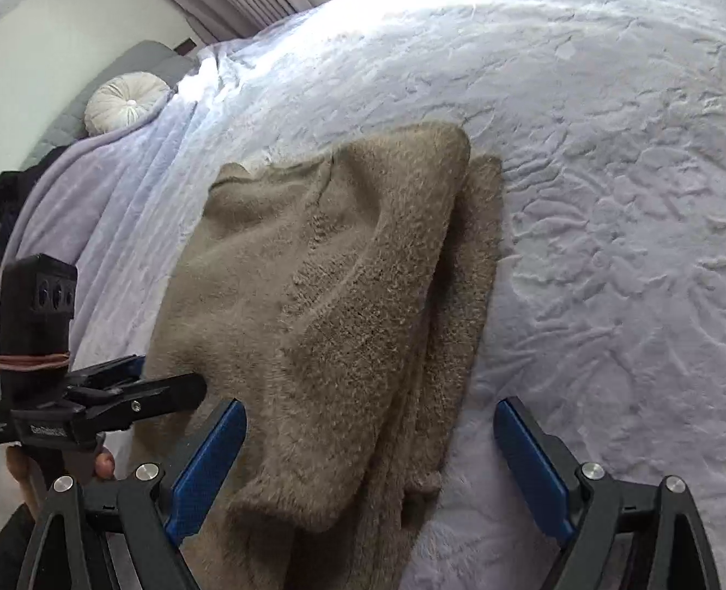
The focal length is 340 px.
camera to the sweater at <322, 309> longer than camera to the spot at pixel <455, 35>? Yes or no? no
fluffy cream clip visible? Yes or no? no
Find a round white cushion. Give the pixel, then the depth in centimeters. <126, 102>, 87.1 centimeters
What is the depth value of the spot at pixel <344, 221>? I'd estimate 15.8 centimeters.
